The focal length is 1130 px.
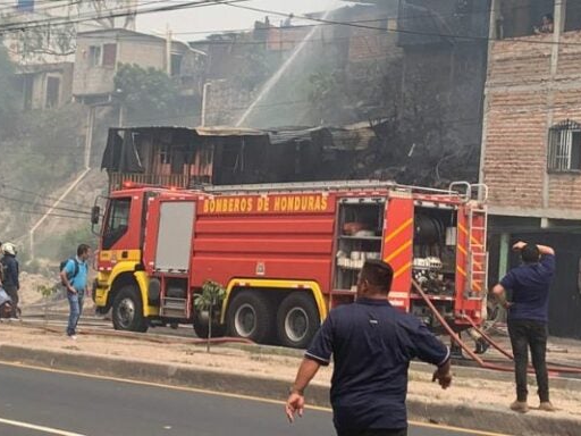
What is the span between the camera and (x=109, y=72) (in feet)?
238

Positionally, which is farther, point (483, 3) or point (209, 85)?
point (209, 85)

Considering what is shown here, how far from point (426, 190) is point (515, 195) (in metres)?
11.9

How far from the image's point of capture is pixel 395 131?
34801mm

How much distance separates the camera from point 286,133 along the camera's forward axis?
3659cm

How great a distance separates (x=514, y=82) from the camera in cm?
3040

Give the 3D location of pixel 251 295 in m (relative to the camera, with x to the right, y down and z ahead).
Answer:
(-0.68, 1.35, 19.66)

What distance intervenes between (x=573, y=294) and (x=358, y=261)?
13.0m

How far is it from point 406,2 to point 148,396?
2831cm

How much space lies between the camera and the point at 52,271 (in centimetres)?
6034

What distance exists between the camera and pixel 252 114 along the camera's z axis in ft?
212

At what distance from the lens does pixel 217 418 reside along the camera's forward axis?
11.1 m

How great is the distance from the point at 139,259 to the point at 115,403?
10.4 meters

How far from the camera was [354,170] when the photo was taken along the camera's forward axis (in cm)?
3515

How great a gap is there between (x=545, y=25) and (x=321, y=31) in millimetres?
32704

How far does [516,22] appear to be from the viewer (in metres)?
33.5

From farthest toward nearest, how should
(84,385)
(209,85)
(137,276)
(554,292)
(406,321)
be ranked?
(209,85) > (554,292) > (137,276) > (84,385) > (406,321)

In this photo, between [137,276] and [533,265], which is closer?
[533,265]

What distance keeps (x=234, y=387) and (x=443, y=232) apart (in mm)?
6634

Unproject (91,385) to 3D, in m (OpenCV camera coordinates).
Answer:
(-2.41, 2.03, 13.59)

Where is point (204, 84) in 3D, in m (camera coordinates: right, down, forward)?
(-5.32, -8.28, 70.08)

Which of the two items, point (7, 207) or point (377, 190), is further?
point (7, 207)

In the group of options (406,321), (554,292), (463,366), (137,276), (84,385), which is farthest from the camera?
(554,292)
